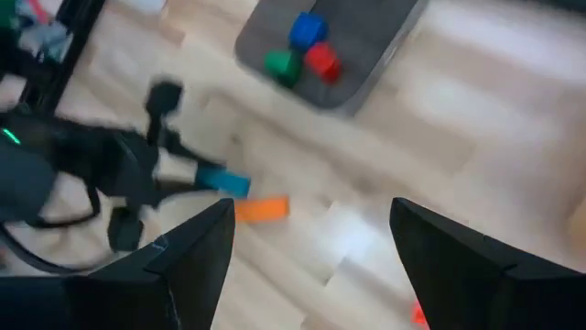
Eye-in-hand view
Operator: in the photo, which way should the gripper shift sideways to get in line with the green block at (284,62)?
Robot: left
Operator: Is the direct distance between the red block at (320,60) and the gripper's fingertips at most 4 inches? True or false?
Robot: false
Operator: Can you tell me whether the blue block at (308,32) is more than 20 inches from the gripper's fingertips in a straight line? True or false?
Robot: false
Operator: If the gripper has to get away from the green block at (284,62), which way should it move vertically in the image, down or up?
Robot: down
